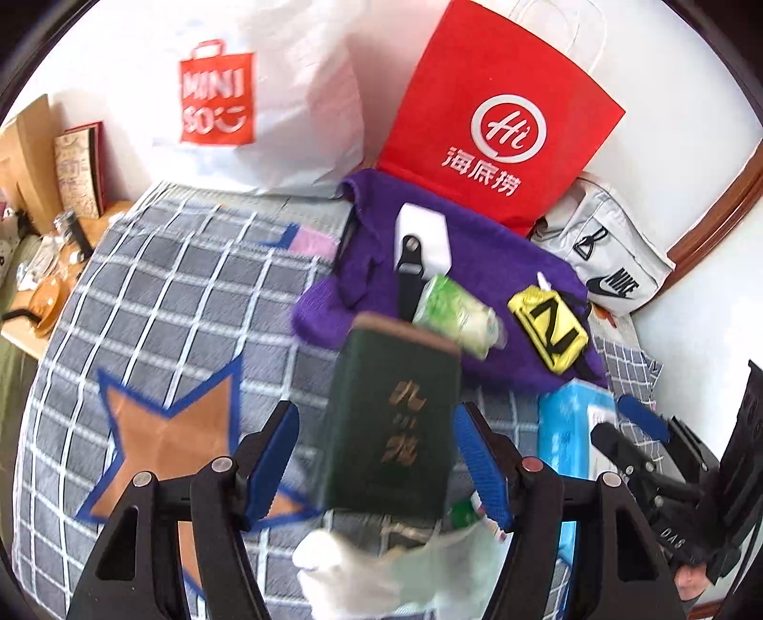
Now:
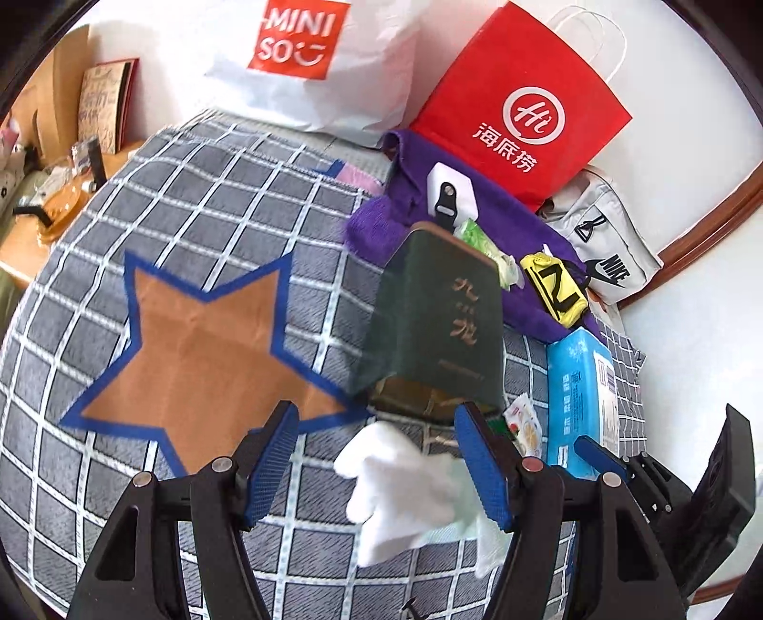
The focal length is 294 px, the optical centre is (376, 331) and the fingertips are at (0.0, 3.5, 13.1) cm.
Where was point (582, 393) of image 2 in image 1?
[571, 455]
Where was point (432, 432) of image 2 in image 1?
[393, 519]
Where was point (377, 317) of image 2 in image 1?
[326, 420]
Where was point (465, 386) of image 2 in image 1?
[401, 506]
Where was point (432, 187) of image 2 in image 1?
[397, 238]
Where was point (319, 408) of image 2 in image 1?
[278, 508]
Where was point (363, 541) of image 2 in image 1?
[319, 618]
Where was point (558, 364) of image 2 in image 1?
[549, 419]
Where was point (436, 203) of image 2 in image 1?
[399, 262]
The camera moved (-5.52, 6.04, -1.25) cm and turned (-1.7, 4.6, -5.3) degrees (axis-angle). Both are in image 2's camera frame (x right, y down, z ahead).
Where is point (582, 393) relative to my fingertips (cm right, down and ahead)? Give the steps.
Match in image 1: (571, 455)
Lens distortion: too large to triangulate
Estimated depth: about 23.1 cm
Right of the camera: about 20.1 cm
Down from the camera: about 6.1 cm
Offset = (right, down, depth) - fingertips = (20.1, 6.1, 23.1) - (0.0, 3.5, 13.1) = (20.1, 2.6, 10.0) cm
If I closed now, would that point be between the fingertips? no
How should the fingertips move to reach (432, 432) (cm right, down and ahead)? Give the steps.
Match in image 1: (393, 519)
Lens distortion: significant, but it mostly cancels in the depth
Without the rotation = (393, 519) rotated by (1.7, -4.6, 5.3) degrees = (353, 507)
Shift in x = 353 - 432 = -79 px
Pixels from centre = 353 - 376 = -23 px
Depth = (focal length * move right - pixels from centre * move ahead) / shift = (294 * (-5.52) - (-23) * (-1.25)) / (-79) = (-1622.88 - 28.75) / (-79) = -1651.63 / (-79) = 20.9 cm
Right of the camera: about 4.2 cm
Down from the camera: about 7.6 cm
Offset = (right, down, depth) - fingertips = (4.2, 7.6, 20.9) - (0.0, 3.5, 13.1) = (4.2, 4.1, 7.8) cm
If I closed now, would that point be between the fingertips? no
